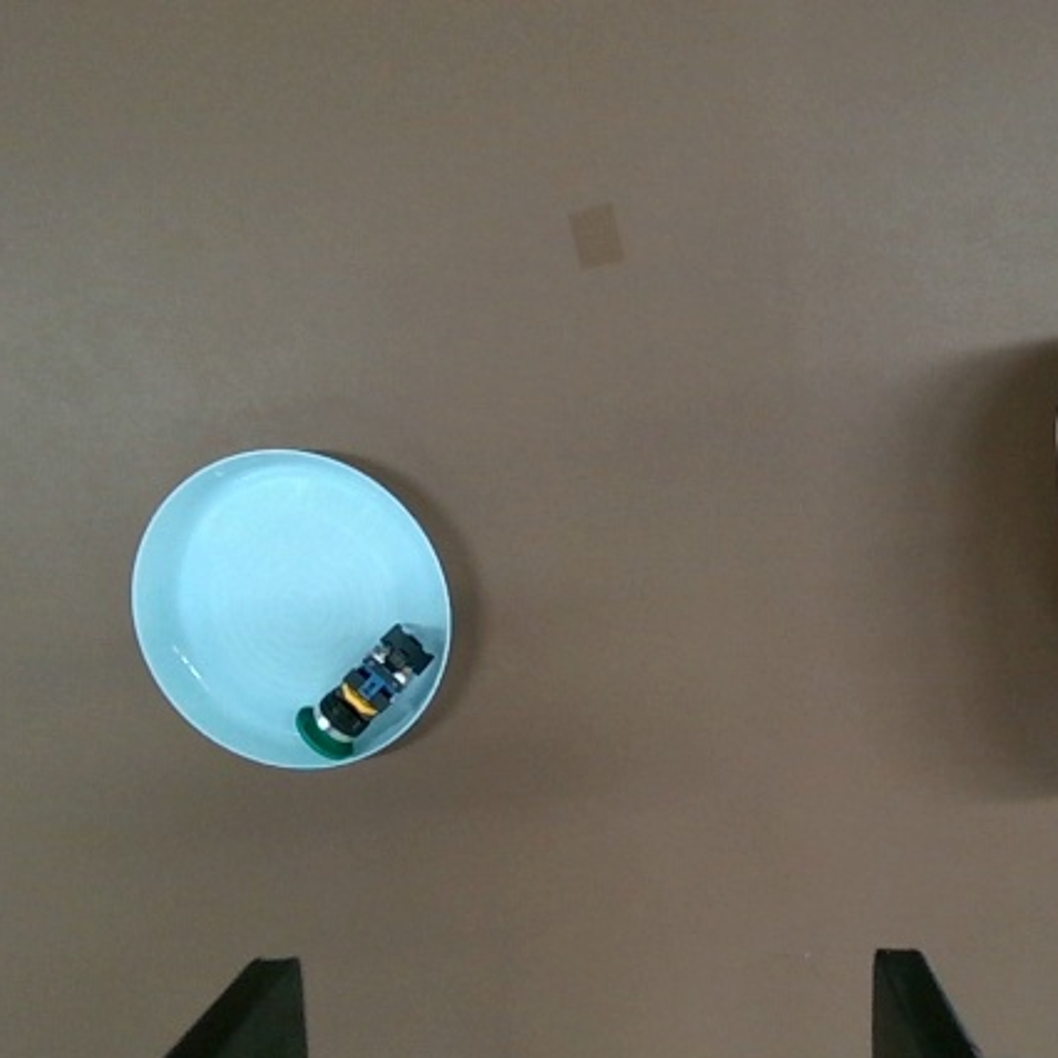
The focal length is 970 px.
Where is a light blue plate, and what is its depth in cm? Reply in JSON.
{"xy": [281, 560], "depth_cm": 55.8}
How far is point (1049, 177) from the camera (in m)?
0.494
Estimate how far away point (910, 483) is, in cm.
53.0
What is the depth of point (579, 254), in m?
0.516
